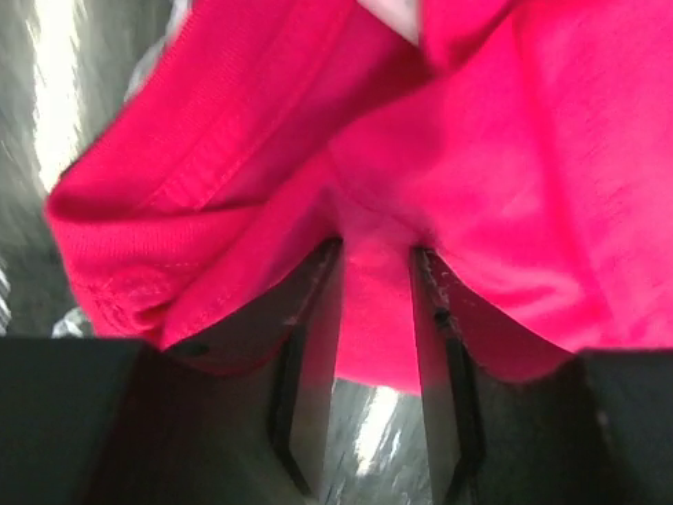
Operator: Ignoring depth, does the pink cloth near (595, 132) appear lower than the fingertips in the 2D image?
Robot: no
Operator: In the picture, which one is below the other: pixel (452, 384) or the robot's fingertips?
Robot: pixel (452, 384)
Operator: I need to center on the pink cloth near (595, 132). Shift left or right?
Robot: right
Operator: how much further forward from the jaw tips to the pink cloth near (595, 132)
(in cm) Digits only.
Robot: 1.4
